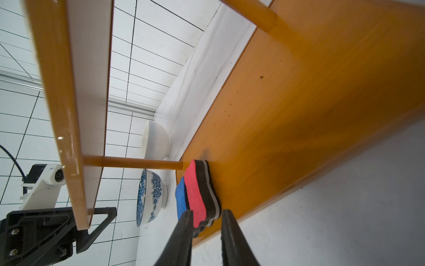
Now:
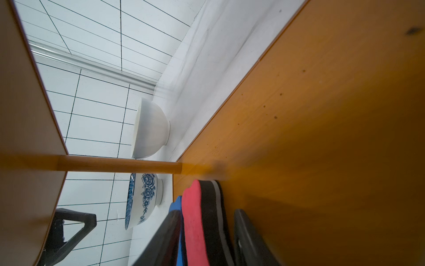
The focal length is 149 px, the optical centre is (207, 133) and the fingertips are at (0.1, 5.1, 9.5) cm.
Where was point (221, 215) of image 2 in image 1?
[208, 176]
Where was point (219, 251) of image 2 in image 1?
[207, 192]
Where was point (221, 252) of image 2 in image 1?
[208, 193]
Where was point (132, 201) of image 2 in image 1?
[144, 199]
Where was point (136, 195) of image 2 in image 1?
[147, 194]
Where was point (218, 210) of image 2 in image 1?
[206, 173]
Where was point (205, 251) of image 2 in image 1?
[200, 196]
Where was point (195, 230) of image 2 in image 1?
[193, 188]
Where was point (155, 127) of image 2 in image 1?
[159, 141]
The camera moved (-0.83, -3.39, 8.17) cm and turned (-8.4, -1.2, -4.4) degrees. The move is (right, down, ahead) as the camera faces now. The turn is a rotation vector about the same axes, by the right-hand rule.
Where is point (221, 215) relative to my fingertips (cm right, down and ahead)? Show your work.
In image 1: (208, 176)
Lens distortion: small
Without the rotation = (208, 176) rotated by (8.4, 1.2, 4.4) degrees = (209, 153)
Shift in y = 153 - 215 = -62 px
Pixels from centre = 153 - 133 = 20 px
Depth = (focal length × move down - pixels from centre × move ahead) / shift = (149 × (-3.39) - 20 × 8.17) / (-62) = (-505.11 - 163.4) / (-62) = -668.51 / (-62) = 10.8 cm
Right of the camera ≈ 1.1 cm
Down from the camera ≈ 5.6 cm
Offset = (right, down, depth) - fingertips = (1.1, 5.6, 10.8) - (0.1, 5.1, 9.5) = (1.0, 0.5, 1.3) cm
If I closed now, would that point be between the fingertips? maybe
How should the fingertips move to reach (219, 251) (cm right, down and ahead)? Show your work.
In image 1: (207, 192)
Lens distortion: small
Without the rotation = (207, 192) rotated by (8.4, 1.2, 4.4) degrees = (207, 168)
Shift in y = 168 - 251 = -83 px
Pixels from centre = 168 - 133 = 35 px
Depth = (focal length × move down - pixels from centre × move ahead) / shift = (149 × (-3.39) - 35 × 8.17) / (-83) = (-505.11 - 285.95) / (-83) = -791.06 / (-83) = 9.5 cm
Right of the camera ≈ 0.8 cm
Down from the camera ≈ 7.1 cm
Offset = (right, down, depth) - fingertips = (0.8, 7.1, 9.5) - (0.1, 5.1, 9.5) = (0.7, 2.0, 0.0) cm
If I closed now, would that point be between the fingertips? no
